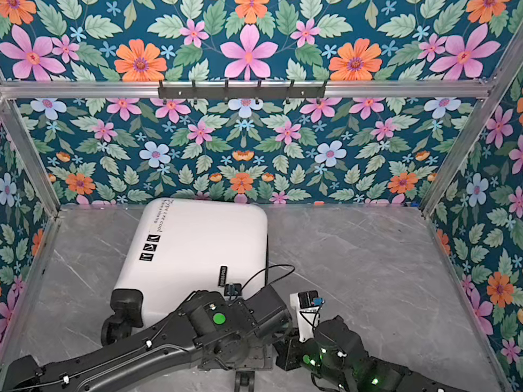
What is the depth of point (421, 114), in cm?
101.6
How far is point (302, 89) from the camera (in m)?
0.926
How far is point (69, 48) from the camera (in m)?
0.878
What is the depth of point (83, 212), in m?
1.226
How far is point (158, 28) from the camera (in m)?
0.846
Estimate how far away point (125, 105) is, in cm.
99.2
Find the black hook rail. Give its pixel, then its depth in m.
(194, 93), 0.935 m
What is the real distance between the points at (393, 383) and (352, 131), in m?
0.696
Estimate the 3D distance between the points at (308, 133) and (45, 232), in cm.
84.0
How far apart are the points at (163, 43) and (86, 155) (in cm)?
39.7
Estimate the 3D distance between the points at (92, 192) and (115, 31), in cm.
50.6
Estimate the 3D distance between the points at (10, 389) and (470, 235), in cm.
112.4
